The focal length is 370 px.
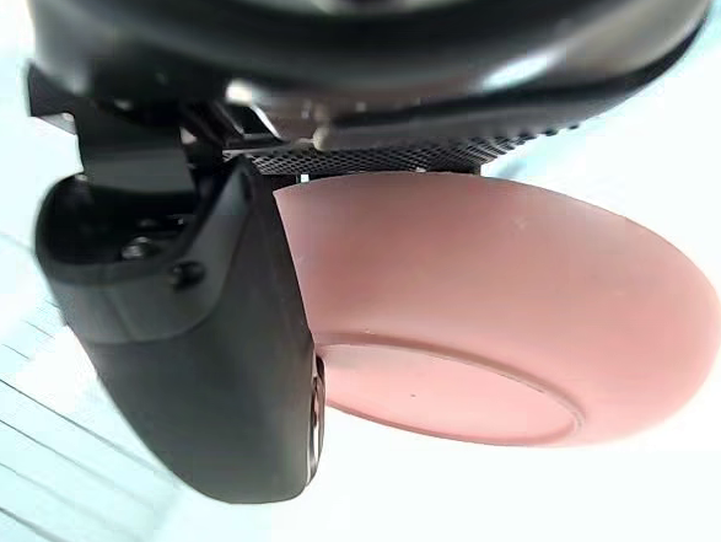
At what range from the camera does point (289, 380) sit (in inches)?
2.70

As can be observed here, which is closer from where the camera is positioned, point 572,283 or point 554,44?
point 554,44

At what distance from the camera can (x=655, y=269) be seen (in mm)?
85

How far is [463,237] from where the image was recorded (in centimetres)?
8.3

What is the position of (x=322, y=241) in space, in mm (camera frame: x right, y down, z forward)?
(-9, -7, 89)

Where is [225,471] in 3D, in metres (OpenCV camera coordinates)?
(-0.025, 0.037, 0.067)

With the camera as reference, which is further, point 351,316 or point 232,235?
point 351,316

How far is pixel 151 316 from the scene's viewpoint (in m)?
0.048

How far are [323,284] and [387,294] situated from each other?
0.61 inches

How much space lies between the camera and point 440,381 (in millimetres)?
141

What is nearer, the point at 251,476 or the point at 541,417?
the point at 251,476

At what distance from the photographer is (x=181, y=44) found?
0.045 metres

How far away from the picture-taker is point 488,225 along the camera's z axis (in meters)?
0.082

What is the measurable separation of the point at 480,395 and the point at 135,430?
11.7cm

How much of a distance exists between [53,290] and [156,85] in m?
0.029

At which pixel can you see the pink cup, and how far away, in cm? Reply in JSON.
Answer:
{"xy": [498, 311], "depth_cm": 8.0}

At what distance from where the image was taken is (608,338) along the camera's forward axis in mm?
84

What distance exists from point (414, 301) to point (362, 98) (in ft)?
0.146
